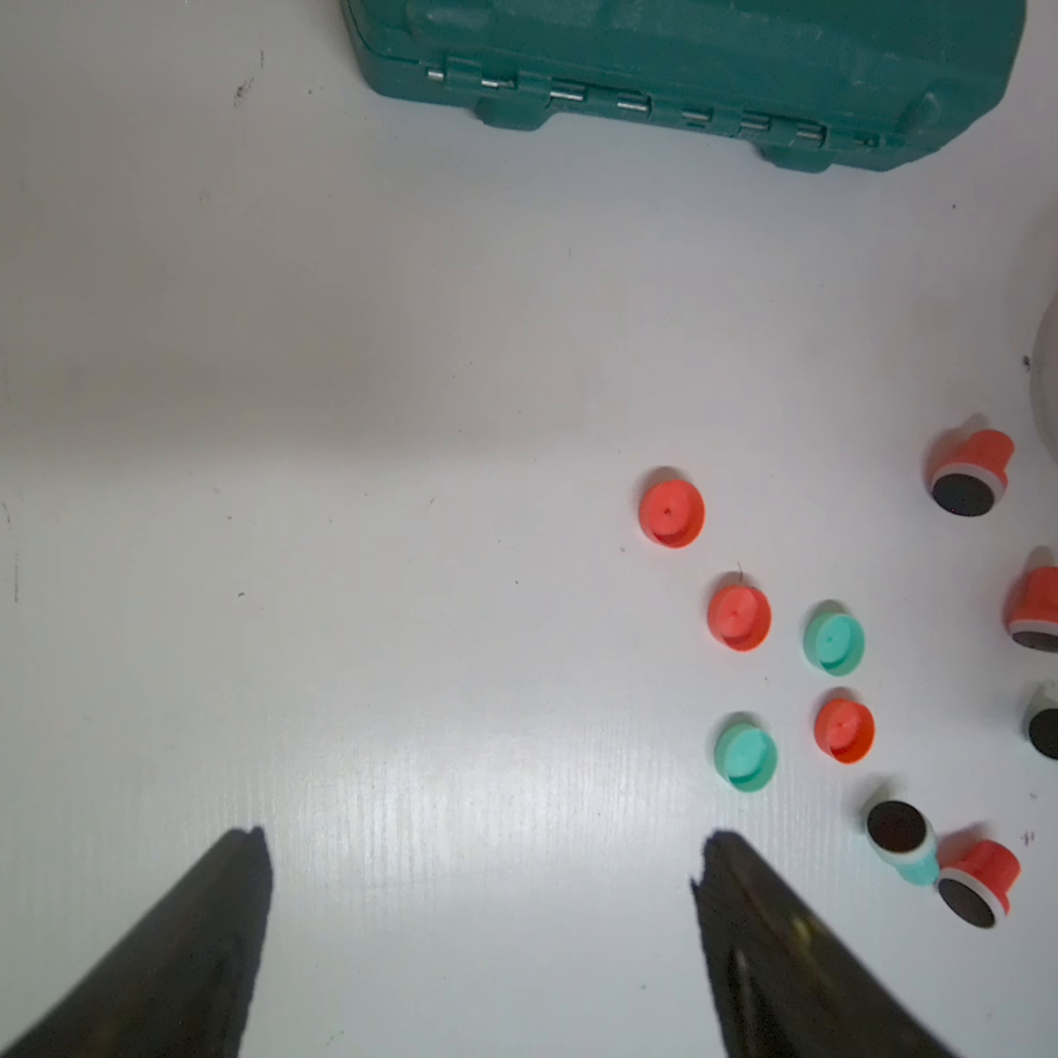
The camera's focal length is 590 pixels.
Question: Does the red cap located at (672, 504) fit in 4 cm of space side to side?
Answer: Yes

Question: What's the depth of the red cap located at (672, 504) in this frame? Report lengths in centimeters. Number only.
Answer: 24.6

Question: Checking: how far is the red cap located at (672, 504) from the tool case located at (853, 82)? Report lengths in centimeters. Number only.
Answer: 15.1

